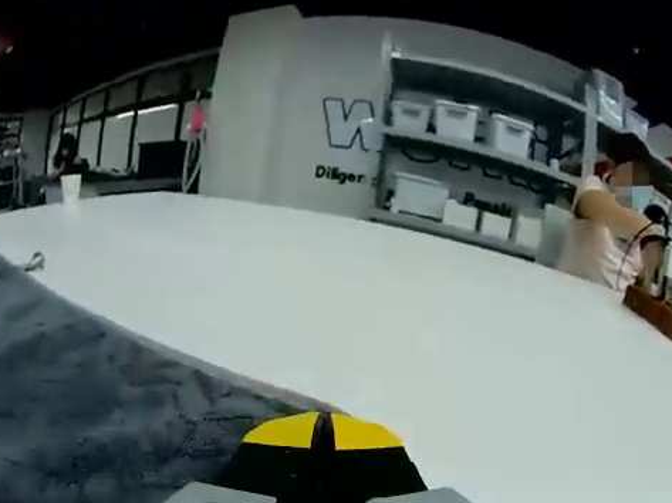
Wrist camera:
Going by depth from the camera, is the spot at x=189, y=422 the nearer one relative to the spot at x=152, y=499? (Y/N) N.
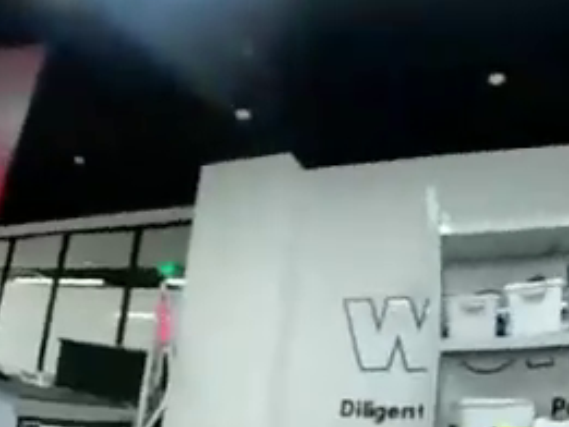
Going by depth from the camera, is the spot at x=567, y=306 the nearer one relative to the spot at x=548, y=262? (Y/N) Y.
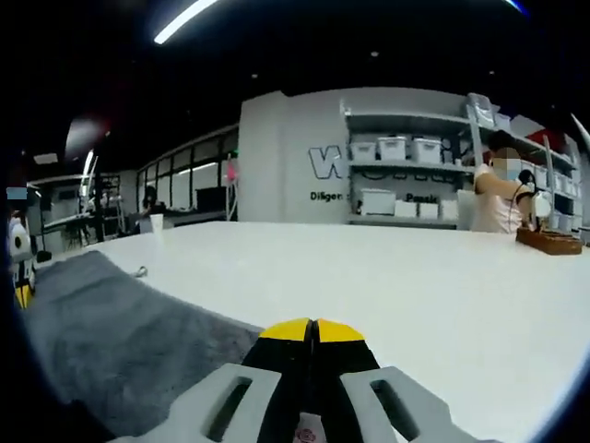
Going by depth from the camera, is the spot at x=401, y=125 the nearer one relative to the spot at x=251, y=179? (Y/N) Y.
